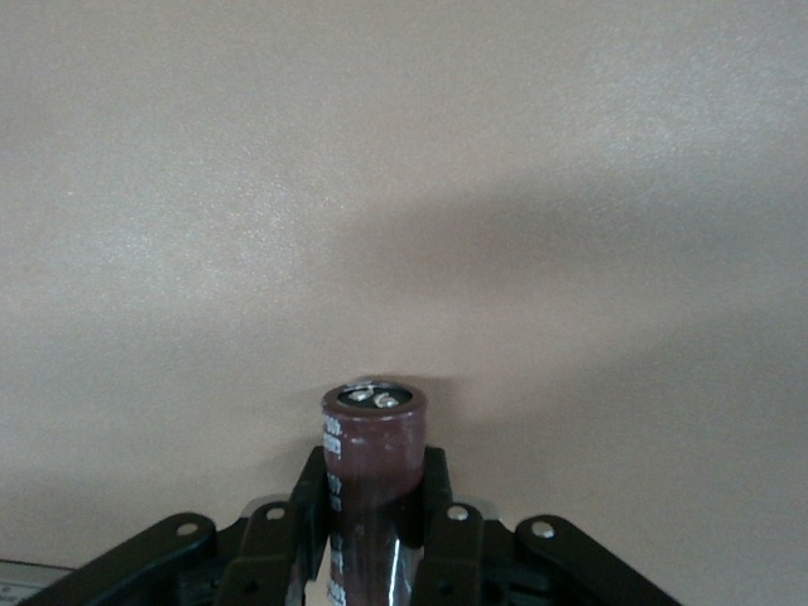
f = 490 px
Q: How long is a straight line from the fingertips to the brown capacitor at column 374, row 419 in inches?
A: 2.1 inches
